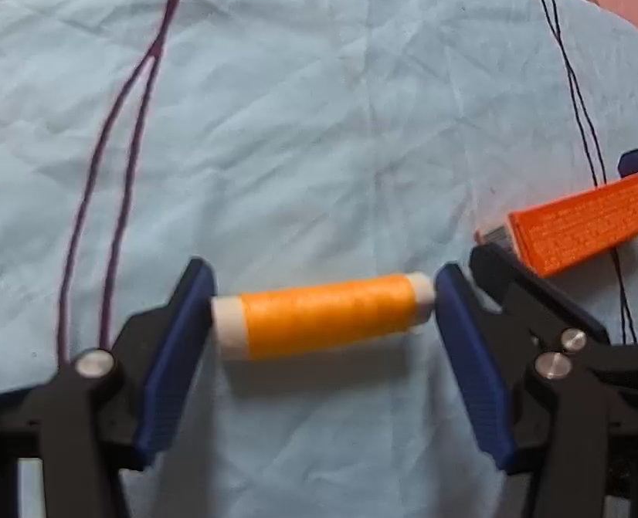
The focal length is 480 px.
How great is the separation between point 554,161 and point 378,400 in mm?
131

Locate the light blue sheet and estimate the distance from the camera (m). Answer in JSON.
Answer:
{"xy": [239, 76], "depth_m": 0.155}

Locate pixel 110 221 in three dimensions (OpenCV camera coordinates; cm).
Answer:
(-6.0, -0.9, 12.9)

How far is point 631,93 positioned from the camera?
0.231 meters

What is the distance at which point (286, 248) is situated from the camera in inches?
5.69

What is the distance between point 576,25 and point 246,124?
217 millimetres

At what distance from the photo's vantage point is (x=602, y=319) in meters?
0.176

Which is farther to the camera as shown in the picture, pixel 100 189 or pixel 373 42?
pixel 373 42

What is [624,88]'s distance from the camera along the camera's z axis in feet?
0.752

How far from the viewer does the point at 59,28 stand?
0.136 m

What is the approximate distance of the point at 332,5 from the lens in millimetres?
176

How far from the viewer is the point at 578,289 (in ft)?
0.577

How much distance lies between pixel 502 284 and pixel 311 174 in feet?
0.235

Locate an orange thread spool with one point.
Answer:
(326, 316)

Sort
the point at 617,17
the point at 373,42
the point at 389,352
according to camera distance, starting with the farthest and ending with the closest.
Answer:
the point at 617,17 → the point at 373,42 → the point at 389,352

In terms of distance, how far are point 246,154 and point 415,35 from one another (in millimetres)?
97

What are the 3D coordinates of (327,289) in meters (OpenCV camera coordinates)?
(0.002, 0.008, 0.120)

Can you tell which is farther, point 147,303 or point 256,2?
point 256,2

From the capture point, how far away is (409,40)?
183 mm
